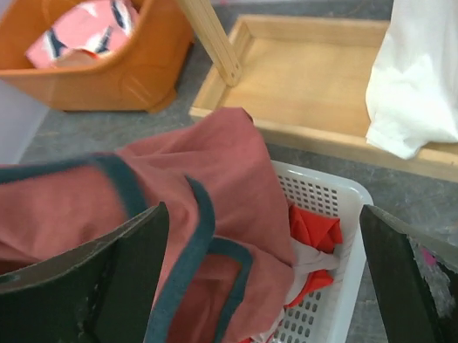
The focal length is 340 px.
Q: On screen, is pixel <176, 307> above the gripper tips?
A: no
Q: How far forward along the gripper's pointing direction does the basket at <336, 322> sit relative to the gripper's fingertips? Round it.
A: ~2 cm
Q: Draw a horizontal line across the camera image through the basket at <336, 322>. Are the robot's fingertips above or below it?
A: above
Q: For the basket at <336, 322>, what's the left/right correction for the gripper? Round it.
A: 7 cm right
